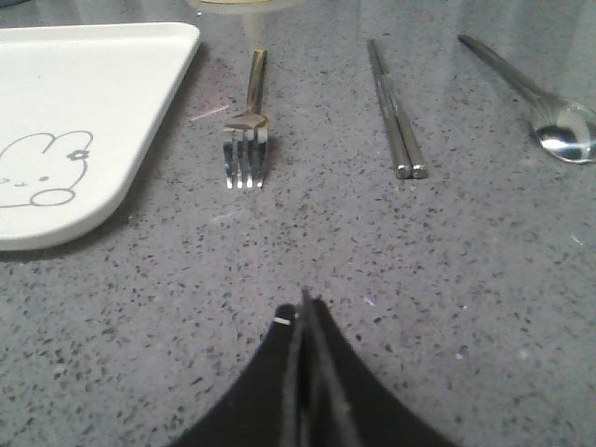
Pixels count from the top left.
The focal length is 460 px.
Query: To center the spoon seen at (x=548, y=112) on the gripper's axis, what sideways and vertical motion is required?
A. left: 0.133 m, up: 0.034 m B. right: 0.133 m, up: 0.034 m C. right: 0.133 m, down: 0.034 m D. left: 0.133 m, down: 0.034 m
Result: B
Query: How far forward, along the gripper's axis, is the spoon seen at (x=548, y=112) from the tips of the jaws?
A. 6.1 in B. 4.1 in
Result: A
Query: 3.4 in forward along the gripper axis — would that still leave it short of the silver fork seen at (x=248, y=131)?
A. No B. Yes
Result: B
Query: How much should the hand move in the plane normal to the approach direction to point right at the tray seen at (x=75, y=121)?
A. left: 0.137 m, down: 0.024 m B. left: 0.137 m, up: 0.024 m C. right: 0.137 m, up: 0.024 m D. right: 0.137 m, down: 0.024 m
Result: B
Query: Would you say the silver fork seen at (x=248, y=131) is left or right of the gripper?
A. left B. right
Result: A
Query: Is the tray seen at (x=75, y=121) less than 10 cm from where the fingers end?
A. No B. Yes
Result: A
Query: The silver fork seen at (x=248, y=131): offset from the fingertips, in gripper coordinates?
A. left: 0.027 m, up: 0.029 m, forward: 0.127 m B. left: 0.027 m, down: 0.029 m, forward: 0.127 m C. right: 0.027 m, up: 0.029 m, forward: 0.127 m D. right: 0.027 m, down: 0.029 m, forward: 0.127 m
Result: A
